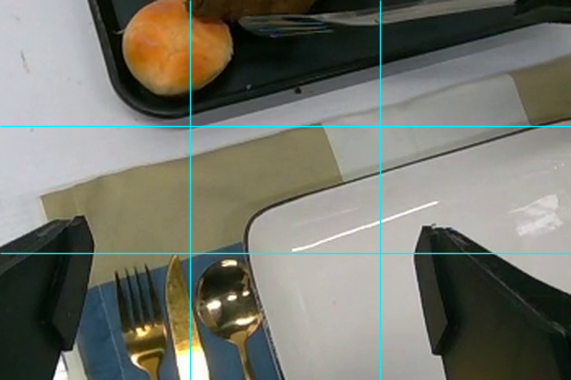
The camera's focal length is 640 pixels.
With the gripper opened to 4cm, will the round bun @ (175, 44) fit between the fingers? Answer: no
